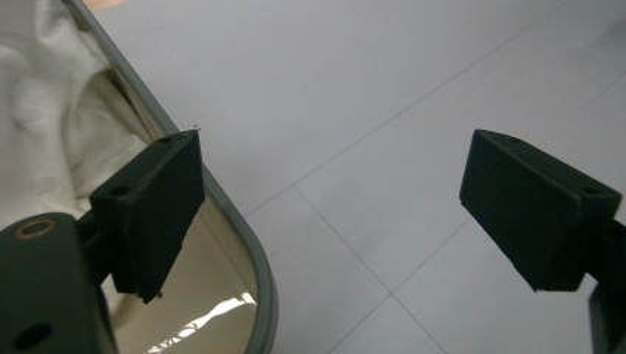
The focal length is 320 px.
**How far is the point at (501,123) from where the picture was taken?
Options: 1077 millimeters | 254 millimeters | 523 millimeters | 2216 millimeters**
254 millimeters

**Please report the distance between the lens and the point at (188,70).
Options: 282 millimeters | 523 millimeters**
282 millimeters

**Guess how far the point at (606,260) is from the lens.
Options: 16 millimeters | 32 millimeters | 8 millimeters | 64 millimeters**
64 millimeters

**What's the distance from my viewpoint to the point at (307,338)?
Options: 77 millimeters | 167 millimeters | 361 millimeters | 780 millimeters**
167 millimeters

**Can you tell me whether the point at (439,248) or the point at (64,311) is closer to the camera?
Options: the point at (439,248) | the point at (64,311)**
the point at (64,311)

